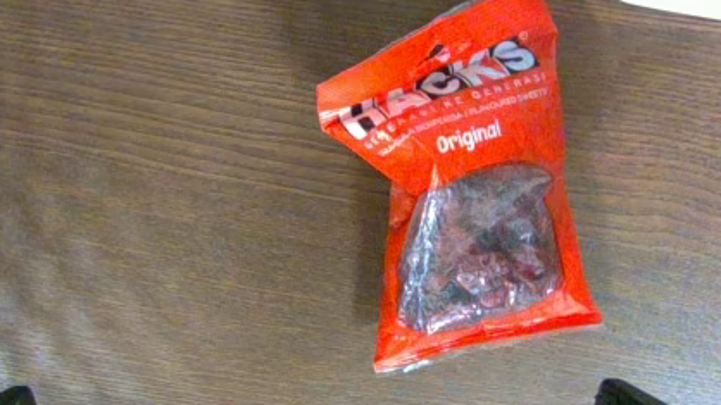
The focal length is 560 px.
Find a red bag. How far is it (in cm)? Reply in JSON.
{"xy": [444, 109], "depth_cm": 22.4}
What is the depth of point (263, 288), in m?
0.292
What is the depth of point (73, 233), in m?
0.295
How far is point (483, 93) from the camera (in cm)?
22.8
